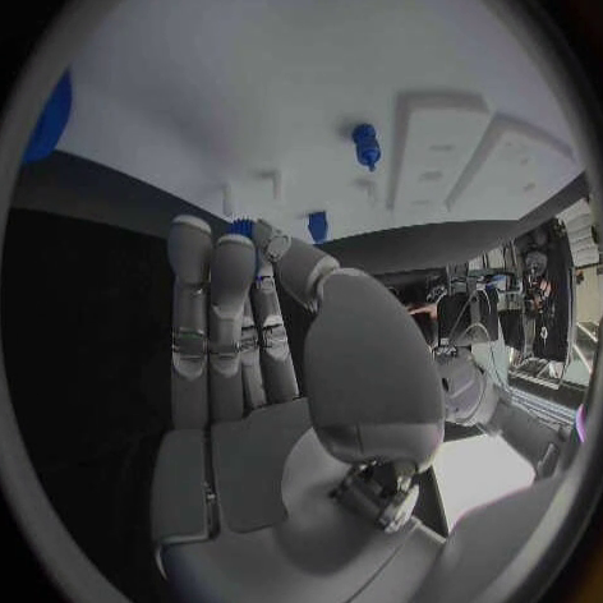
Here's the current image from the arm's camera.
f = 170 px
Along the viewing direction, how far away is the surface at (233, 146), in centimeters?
8.1
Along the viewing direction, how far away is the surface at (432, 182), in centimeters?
10.4
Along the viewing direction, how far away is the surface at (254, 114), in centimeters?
6.5
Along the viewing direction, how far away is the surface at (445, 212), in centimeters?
15.0
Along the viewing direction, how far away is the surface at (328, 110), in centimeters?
6.7
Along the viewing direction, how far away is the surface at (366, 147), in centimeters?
7.6
